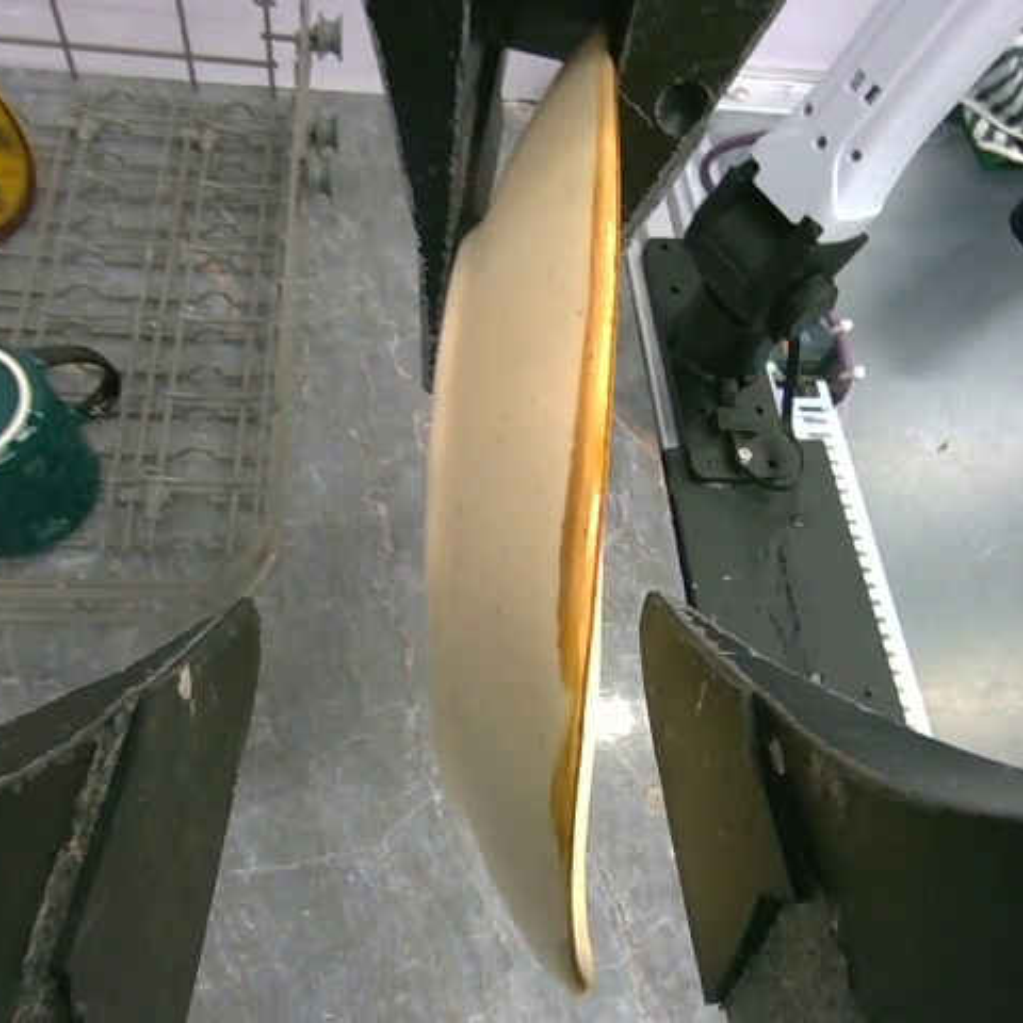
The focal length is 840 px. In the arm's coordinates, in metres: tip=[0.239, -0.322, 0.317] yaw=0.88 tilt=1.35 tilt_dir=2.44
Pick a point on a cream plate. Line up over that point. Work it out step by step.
Cream plate: pixel (527, 331)
Going straight down, the gripper lands at: (448, 618)
Gap right in the image ≈ 0.008 m
Gap up in the image ≈ 0.025 m
Image right, in the arm's axes = (cos(yaw), sin(yaw)) = (cos(0.88), sin(0.88)) = (0.637, 0.771)
Image up, in the arm's axes = (-sin(yaw), cos(yaw)) = (-0.771, 0.637)
Move = gap right · image right + gap up · image up = 0.008 · (0.637, 0.771) + 0.025 · (-0.771, 0.637) = (-0.014, 0.022) m
Goal = tip + move = (0.239, -0.322) + (-0.014, 0.022) = (0.225, -0.300) m
Length of the move = √((-0.014)² + 0.022²) = 0.026 m
Lined up to begin with (within 0.02 m)? 0.026 ≥ 0.02, so no
